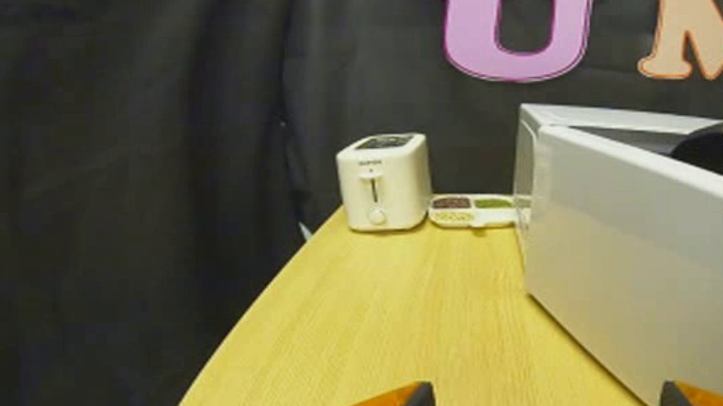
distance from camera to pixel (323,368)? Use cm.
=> 41
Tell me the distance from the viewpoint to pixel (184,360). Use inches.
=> 30
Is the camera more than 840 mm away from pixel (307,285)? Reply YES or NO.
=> NO.
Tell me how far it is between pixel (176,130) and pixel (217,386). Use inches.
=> 19
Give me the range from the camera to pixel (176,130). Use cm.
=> 70
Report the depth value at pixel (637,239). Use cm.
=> 26
